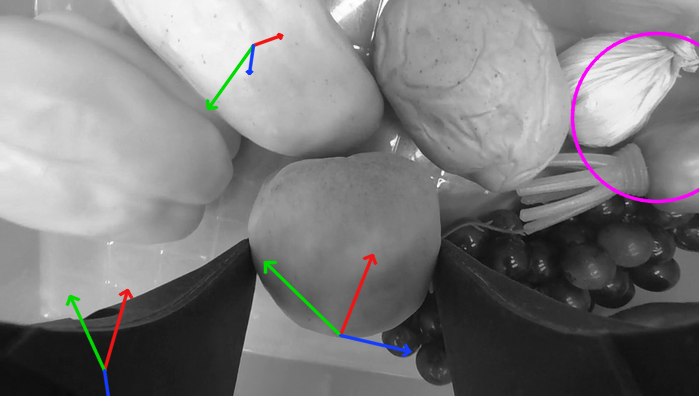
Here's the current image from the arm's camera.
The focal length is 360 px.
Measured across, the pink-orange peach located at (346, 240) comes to 7 centimetres.
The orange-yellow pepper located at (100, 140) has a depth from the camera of 11 centimetres.
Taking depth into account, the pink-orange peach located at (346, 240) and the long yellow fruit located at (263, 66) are 6 centimetres apart.
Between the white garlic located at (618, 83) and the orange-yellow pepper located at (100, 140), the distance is 19 centimetres.
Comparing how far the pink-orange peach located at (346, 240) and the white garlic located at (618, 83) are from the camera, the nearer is the pink-orange peach.
